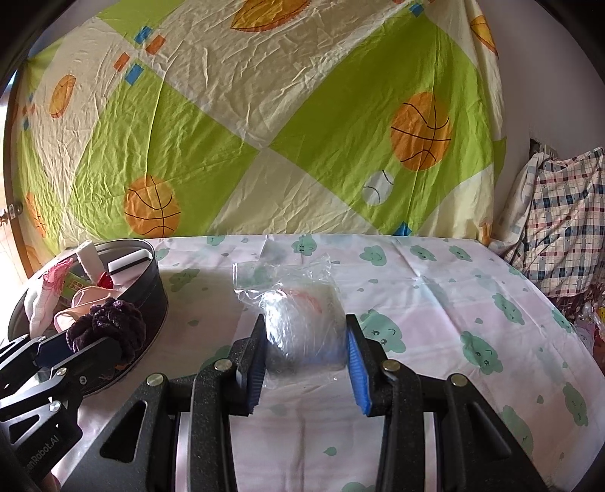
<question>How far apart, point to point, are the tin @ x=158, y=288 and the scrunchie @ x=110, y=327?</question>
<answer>From the tin @ x=158, y=288 to the scrunchie @ x=110, y=327 it is 0.146 meters.</answer>
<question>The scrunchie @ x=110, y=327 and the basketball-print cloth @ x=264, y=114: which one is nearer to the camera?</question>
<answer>Of the scrunchie @ x=110, y=327 and the basketball-print cloth @ x=264, y=114, the camera is closer to the scrunchie.</answer>
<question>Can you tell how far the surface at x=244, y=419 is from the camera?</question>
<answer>Judging by eye, the surface at x=244, y=419 is 0.142 meters from the camera.</answer>
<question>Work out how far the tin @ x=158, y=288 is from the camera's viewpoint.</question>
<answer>Judging by eye, the tin @ x=158, y=288 is 0.234 meters from the camera.</answer>
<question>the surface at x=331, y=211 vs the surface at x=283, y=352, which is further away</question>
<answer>Of the surface at x=331, y=211 and the surface at x=283, y=352, the one farther from the camera is the surface at x=331, y=211.</answer>
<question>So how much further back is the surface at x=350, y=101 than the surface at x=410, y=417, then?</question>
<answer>The front-to-back separation from the surface at x=410, y=417 back to the surface at x=350, y=101 is 0.281 meters.</answer>
